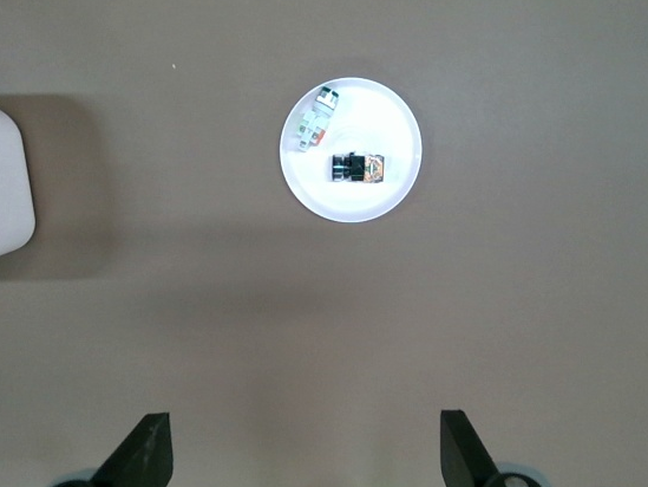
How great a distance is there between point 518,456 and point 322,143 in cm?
54.8

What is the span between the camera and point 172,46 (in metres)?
0.602

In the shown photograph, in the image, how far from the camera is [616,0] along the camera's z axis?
0.554 m

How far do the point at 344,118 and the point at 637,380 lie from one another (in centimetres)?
56.0

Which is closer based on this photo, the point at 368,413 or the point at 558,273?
the point at 558,273

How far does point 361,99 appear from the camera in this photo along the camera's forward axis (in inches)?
23.24

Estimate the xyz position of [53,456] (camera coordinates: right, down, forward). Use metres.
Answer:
(-0.434, 0.342, 0.730)

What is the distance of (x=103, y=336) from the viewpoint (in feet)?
2.246

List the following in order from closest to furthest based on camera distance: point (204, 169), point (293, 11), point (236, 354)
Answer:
1. point (293, 11)
2. point (204, 169)
3. point (236, 354)

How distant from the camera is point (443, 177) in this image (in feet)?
1.993

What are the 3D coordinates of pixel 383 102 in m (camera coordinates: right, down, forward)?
(0.076, -0.181, 0.589)

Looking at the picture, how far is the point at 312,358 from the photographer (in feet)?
2.192

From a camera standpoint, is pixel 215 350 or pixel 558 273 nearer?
pixel 558 273

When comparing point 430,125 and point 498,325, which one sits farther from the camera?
point 498,325

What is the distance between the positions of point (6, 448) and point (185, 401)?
31.4cm

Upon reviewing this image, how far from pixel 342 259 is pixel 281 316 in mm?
122

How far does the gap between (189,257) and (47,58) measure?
1.049ft

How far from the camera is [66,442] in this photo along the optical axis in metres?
0.724

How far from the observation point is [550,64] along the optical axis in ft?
1.877

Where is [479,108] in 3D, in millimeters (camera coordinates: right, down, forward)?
(202, -175, 588)

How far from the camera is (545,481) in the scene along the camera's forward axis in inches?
26.73

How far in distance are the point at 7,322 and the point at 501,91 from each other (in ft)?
2.551

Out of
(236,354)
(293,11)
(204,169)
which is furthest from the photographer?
(236,354)
